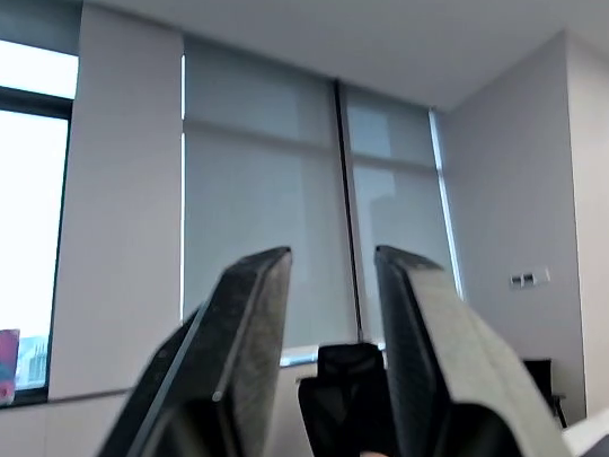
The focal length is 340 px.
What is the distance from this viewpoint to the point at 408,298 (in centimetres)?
6.5

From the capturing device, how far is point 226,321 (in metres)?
0.062

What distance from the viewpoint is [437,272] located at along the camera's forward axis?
70 millimetres

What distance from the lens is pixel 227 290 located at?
2.68 inches

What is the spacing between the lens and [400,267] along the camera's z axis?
0.072 meters

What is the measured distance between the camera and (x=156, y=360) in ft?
0.198

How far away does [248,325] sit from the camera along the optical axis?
62 mm
